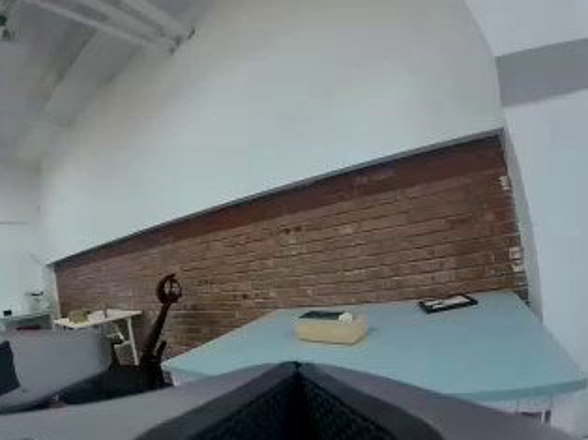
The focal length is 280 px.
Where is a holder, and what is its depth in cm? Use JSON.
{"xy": [332, 328], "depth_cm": 92.2}
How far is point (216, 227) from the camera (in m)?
1.873
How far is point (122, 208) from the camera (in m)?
2.213
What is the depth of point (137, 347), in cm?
240.5
